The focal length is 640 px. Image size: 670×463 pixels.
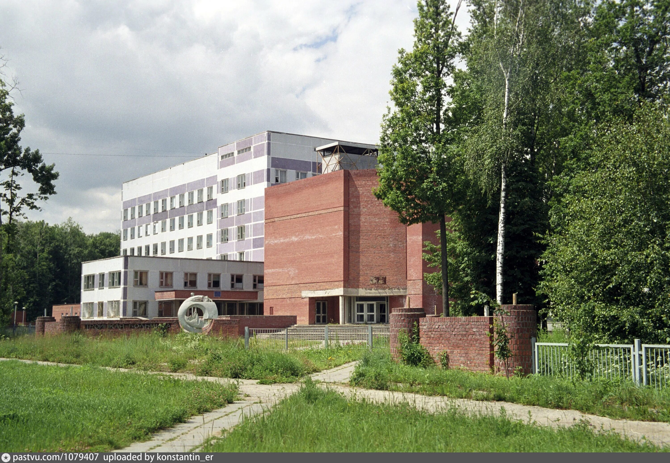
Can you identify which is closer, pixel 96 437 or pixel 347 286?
pixel 96 437

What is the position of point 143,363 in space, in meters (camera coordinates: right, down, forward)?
(-6.58, 4.54, 21.92)

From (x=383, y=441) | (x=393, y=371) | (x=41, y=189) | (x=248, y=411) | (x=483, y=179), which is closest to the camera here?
(x=383, y=441)

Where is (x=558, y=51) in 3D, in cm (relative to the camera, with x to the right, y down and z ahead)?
(1053, -849, 2995)

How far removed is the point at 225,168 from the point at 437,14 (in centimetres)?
4708

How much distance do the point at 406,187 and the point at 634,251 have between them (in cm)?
1682

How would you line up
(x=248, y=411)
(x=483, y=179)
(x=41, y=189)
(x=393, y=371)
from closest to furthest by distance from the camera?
(x=248, y=411), (x=393, y=371), (x=483, y=179), (x=41, y=189)

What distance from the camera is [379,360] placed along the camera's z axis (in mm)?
18703

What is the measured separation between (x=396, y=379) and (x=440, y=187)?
1713 centimetres

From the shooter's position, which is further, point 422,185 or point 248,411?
point 422,185

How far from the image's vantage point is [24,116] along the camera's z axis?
4431cm

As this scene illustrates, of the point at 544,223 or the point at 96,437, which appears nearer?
the point at 96,437

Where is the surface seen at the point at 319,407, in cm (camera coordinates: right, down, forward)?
(-29, 327, 1181)

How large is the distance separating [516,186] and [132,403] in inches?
894

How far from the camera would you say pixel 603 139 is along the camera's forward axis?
23.4 metres

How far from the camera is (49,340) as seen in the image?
96.4 ft

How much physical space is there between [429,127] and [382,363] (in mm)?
19062

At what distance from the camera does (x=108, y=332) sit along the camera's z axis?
3272 cm

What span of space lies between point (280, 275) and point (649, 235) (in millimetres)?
40245

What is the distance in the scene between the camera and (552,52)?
2955 cm

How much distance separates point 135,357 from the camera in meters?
22.9

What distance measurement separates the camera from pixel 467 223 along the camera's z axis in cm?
3291

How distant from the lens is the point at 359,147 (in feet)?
209
